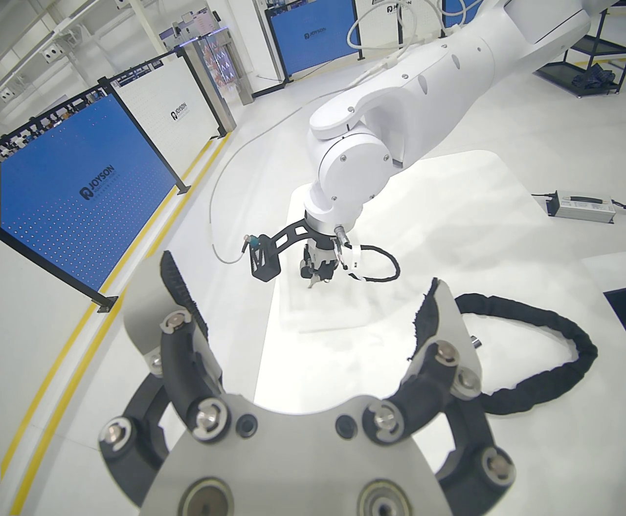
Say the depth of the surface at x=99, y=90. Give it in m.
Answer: 1.82 m
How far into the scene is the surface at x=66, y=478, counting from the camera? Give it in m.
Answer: 0.96 m
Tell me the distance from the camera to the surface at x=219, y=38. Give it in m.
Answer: 3.74 m
